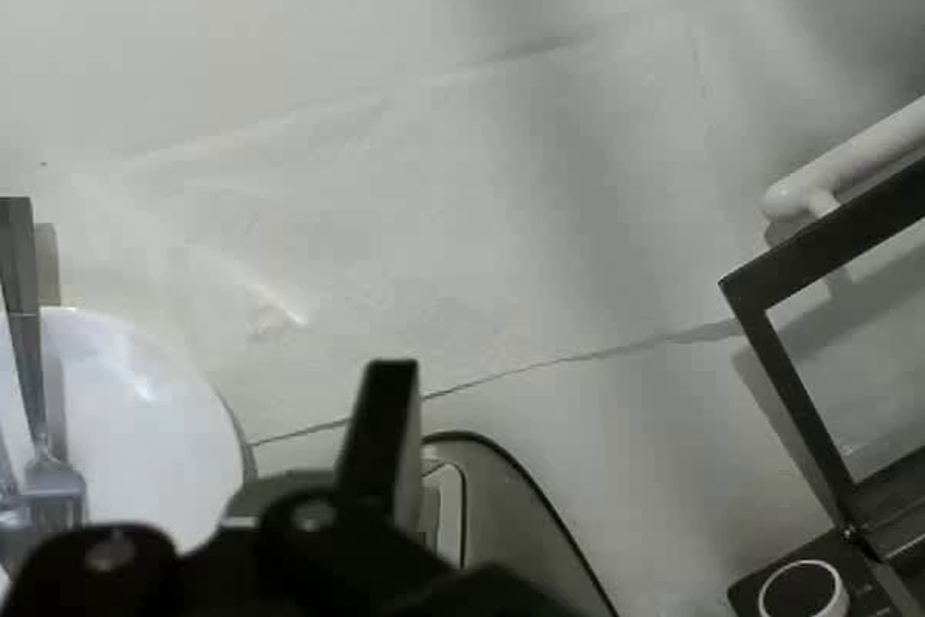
Input: How long is the thin white paper towel located at (461, 223) in actual size? A rough figure will do. Spell it out.
Output: twenty-nine centimetres
Input: Is the thin white paper towel located at (461, 223) small enough across to fit a 6.3 centimetres opening?
Output: no
